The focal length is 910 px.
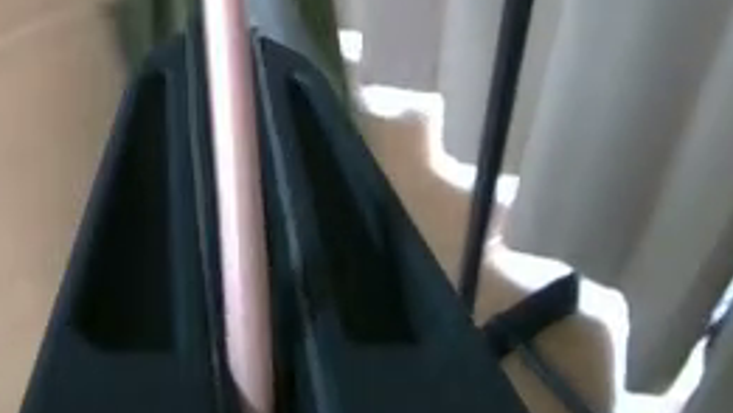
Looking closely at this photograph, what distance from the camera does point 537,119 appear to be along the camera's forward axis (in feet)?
3.547

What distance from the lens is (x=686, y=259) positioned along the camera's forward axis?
3.358 ft

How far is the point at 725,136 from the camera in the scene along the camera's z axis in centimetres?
87.0

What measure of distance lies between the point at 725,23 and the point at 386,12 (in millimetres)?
543

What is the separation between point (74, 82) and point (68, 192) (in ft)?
0.782

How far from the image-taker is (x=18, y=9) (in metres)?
1.632

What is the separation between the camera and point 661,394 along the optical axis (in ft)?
3.899

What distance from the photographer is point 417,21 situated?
1.234 metres

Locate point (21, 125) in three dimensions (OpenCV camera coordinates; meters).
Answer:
(-0.583, -0.133, 1.471)

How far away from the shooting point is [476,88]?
1219 millimetres

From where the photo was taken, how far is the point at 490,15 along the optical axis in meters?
1.106

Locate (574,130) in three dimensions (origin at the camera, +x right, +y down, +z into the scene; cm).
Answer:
(21.6, -8.4, 104.1)

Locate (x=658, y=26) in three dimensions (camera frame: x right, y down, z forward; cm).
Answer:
(24.8, -15.9, 85.1)

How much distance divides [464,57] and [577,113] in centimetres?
22.6

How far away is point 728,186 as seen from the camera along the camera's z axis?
2.977 ft
